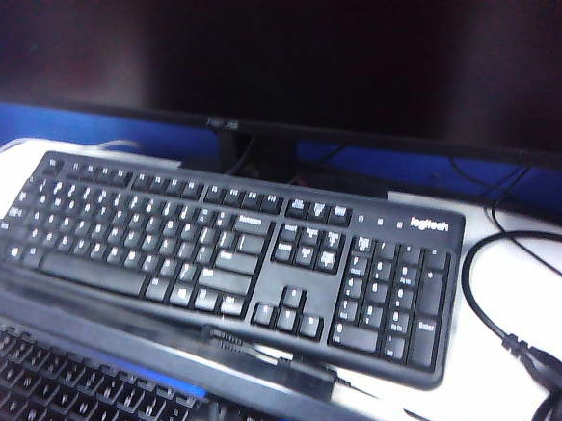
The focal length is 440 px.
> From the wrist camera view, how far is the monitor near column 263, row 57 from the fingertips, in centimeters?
25.9
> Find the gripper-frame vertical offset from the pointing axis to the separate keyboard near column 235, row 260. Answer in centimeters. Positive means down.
14.2
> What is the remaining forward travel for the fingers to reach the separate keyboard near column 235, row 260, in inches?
9.9
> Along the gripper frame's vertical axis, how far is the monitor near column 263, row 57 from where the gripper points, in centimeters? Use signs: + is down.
-2.5
